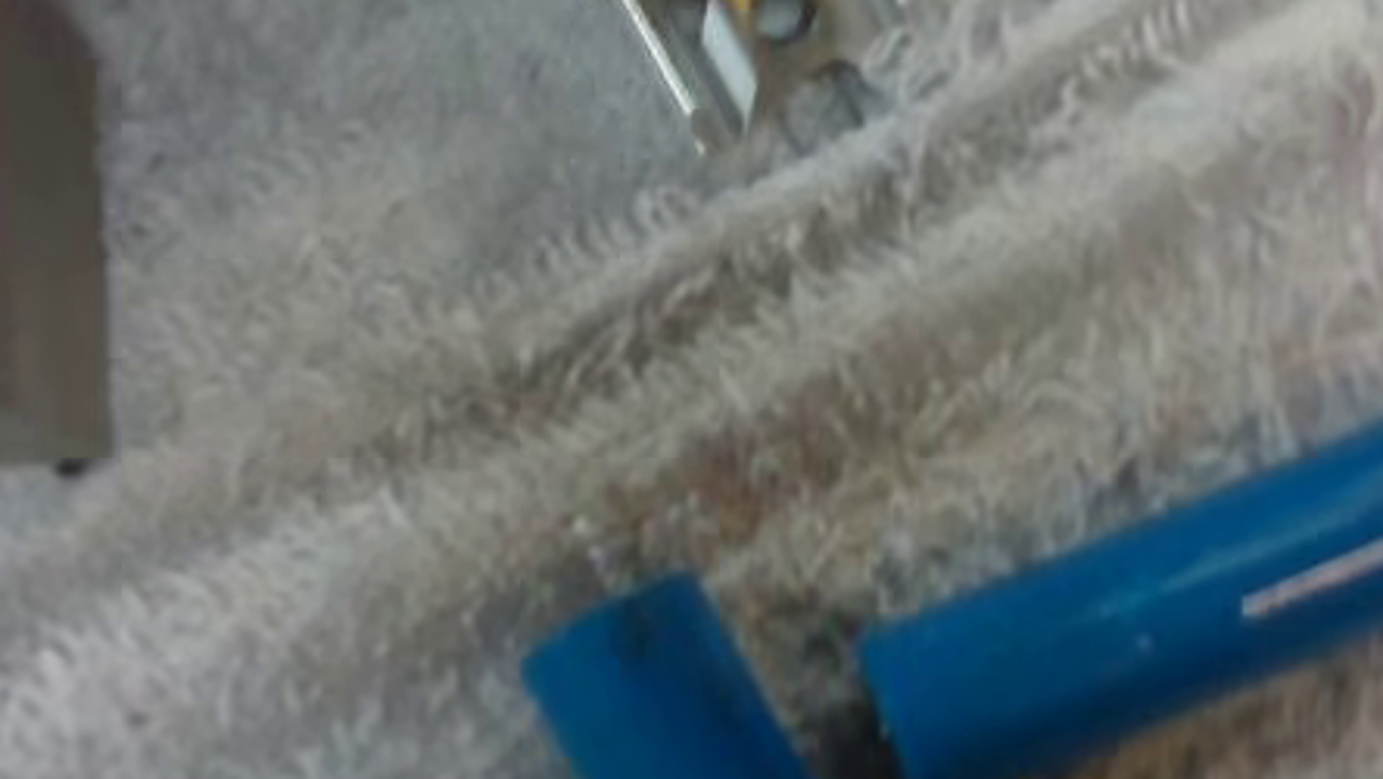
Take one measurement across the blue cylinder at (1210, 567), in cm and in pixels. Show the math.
Actual size ≈ 1.7 cm
Opposite edges: (1185, 505), (1257, 681)
Size in the image = sqrt((1257 - 1185)^2 + (681 - 505)^2) = 190 px
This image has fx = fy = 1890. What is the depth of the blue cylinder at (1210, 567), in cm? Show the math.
Distance from the camera = focal length * actual size / size in the image = 1890 * 1.7 / 190 = 16.9 cm
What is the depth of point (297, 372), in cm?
17.9
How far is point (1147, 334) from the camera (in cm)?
18.4
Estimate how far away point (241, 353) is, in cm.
17.8
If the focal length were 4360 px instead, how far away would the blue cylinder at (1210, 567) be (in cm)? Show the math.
Distance from the camera = focal length * actual size / size in the image = 4360 * 1.7 / 190 = 39.0 cm
